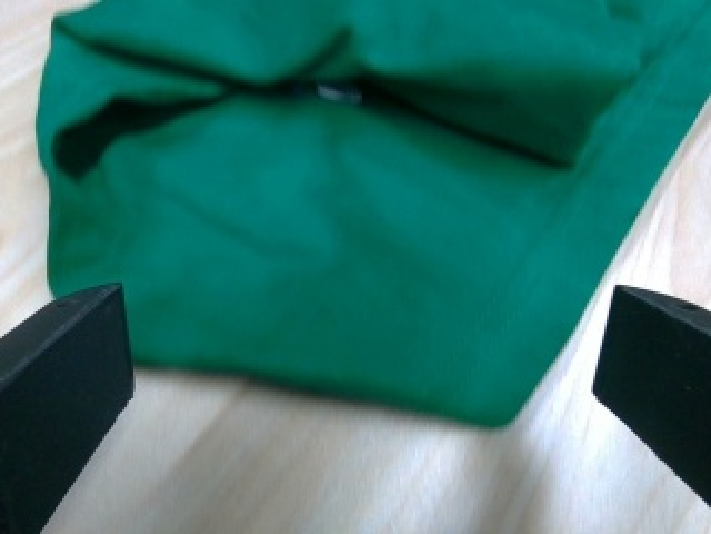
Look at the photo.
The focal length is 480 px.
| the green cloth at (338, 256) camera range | 0.13 meters |
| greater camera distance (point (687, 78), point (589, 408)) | point (687, 78) |
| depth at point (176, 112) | 0.14 meters |
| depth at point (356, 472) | 0.11 meters |
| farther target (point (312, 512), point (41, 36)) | point (41, 36) |
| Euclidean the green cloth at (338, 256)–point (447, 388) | 0.04 meters |
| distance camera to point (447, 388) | 0.12 meters |
